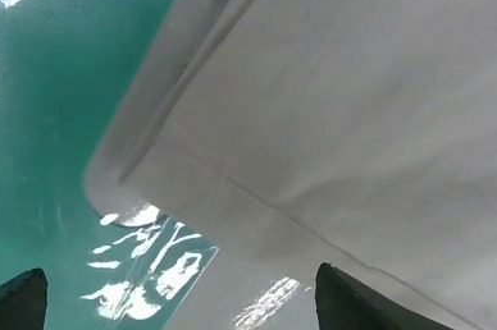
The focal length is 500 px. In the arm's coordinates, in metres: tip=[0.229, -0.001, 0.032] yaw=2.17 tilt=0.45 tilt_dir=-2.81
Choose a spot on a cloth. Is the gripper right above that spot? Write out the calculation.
Cloth: at (379, 118)
Going straight down, the gripper lands at: (170, 246)
Offset right in the image ≈ 0.066 m
Offset up in the image ≈ 0.042 m
Image right, in the arm's axes = (cos(yaw), sin(yaw)) = (cos(2.17), sin(2.17)) = (-0.564, 0.826)
Image up, in the arm's axes = (-sin(yaw), cos(yaw)) = (-0.826, -0.564)
Move = offset right * image right + offset up * image up = 0.066 * (-0.564, 0.826) + 0.042 * (-0.826, -0.564) = (-0.072, 0.031) m
Target = tip + move = (0.229, -0.001) + (-0.072, 0.031) = (0.157, 0.030) m
Distance to move = sqrt((-0.072)^2 + 0.031^2) = 0.078 m
Lined up (within 0.02 m)? 0.078 >= 0.02, so no
